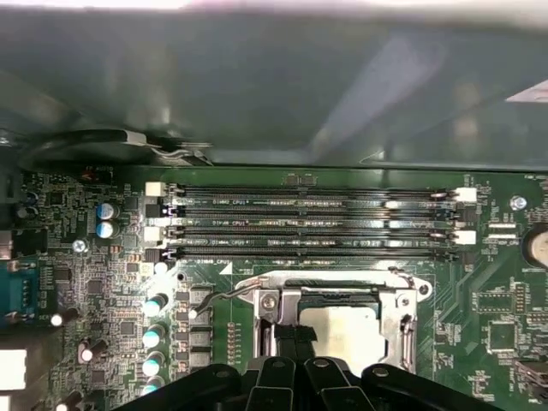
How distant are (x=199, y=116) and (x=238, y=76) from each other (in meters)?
0.034

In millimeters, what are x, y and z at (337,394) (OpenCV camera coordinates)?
(18, 51, 94)

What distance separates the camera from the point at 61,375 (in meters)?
0.171

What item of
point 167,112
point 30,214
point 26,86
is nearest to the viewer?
point 26,86

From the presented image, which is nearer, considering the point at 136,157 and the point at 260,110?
the point at 260,110

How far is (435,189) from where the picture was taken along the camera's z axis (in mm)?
178

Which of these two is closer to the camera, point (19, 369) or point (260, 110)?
point (260, 110)

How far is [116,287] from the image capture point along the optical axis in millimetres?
172

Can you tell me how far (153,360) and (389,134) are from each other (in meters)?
0.148

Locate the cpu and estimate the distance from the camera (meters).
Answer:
[342,329], 0.170 meters

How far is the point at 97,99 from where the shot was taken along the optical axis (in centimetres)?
9.2

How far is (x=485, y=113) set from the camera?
0.288 ft

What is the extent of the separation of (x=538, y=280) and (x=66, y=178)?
0.845ft

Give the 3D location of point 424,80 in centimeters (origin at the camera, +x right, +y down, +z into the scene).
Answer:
(3.2, -2.7, 7.0)

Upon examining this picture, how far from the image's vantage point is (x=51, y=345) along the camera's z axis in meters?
0.161

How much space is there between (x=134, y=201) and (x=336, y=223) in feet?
0.343

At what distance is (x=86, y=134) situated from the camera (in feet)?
0.373

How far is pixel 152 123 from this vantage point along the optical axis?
116 millimetres
